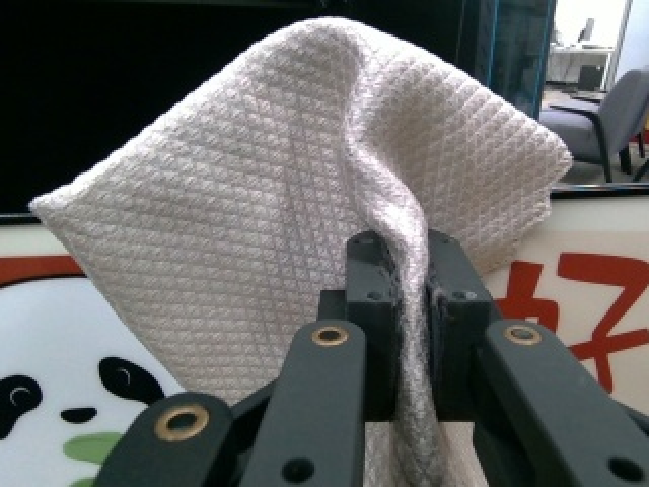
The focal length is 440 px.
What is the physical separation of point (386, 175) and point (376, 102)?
15mm

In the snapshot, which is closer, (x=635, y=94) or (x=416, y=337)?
(x=416, y=337)

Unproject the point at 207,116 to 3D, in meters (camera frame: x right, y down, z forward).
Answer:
(-0.025, -0.027, 0.096)

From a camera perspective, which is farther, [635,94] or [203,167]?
[635,94]

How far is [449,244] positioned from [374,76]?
3.9 centimetres

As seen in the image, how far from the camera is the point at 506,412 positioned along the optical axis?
6.0 cm

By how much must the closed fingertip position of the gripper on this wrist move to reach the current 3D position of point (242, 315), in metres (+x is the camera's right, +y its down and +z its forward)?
(-0.040, 0.012, 0.005)

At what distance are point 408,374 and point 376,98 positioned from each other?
5.4 cm

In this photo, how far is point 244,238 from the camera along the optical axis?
0.351 feet

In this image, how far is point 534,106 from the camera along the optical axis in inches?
63.87

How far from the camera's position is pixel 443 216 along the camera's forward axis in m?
0.11

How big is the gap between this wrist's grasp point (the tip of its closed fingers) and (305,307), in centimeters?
2.6

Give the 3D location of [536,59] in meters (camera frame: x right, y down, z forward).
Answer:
(0.758, -0.658, 1.508)

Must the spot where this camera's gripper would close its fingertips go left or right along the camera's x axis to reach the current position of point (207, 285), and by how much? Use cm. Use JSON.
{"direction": "left", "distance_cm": 4.7}

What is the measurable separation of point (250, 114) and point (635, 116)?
326.0 cm

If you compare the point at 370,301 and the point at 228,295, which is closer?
the point at 370,301

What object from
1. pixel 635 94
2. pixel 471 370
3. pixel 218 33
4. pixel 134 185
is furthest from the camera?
pixel 635 94

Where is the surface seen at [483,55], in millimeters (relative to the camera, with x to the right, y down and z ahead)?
(466, -549, 1248)

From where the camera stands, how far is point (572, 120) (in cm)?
262.2

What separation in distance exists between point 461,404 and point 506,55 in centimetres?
151.7

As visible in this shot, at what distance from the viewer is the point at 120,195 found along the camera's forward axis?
0.10 metres

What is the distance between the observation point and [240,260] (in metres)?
0.11

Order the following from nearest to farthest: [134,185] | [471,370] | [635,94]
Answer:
[471,370], [134,185], [635,94]

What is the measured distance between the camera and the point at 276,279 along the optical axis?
112mm

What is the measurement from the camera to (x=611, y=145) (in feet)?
8.57

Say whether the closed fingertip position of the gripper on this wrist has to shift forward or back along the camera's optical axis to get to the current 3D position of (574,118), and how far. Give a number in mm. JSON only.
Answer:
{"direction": "forward", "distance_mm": 2521}

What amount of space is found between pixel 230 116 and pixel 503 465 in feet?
0.28
